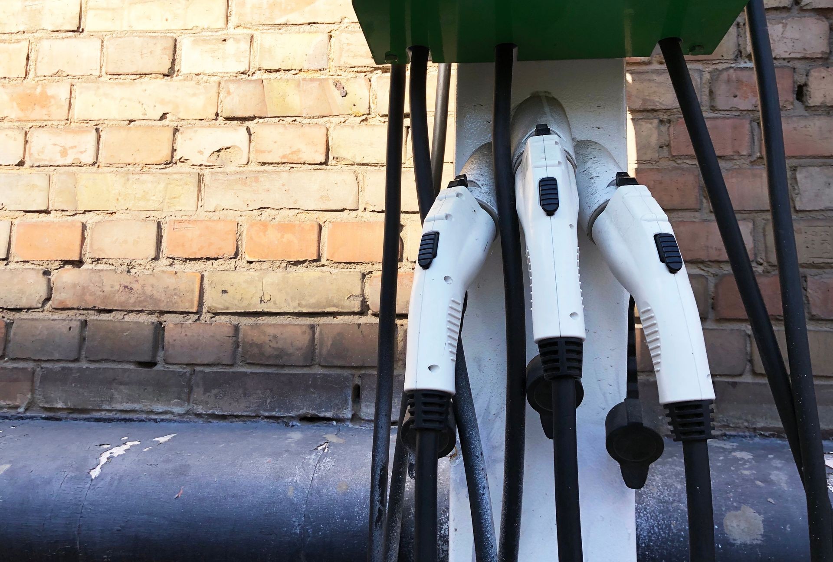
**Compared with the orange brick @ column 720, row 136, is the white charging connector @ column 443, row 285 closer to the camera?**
Yes

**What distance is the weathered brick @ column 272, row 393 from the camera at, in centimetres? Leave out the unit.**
123.1

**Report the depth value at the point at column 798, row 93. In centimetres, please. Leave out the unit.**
121.6

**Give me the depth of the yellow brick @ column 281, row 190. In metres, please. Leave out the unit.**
1.280

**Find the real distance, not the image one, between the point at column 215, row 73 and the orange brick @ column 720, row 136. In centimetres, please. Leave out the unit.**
84.6

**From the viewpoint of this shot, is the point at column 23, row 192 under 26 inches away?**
No

